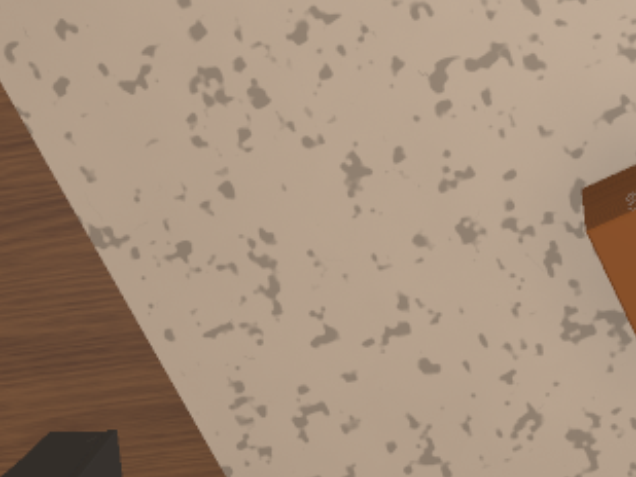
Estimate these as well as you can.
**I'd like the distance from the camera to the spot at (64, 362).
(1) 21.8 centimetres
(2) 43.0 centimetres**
(2) 43.0 centimetres

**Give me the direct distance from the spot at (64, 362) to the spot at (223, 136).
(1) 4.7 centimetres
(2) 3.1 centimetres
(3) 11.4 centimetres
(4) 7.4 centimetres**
(3) 11.4 centimetres

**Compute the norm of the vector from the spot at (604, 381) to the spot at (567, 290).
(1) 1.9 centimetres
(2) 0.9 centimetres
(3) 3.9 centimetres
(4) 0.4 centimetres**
(3) 3.9 centimetres

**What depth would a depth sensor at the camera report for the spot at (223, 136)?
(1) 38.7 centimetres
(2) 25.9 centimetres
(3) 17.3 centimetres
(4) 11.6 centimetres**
(1) 38.7 centimetres

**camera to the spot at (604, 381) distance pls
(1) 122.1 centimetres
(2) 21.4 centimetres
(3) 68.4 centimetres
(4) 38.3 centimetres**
(4) 38.3 centimetres

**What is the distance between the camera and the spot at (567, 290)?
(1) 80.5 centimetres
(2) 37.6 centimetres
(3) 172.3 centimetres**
(2) 37.6 centimetres

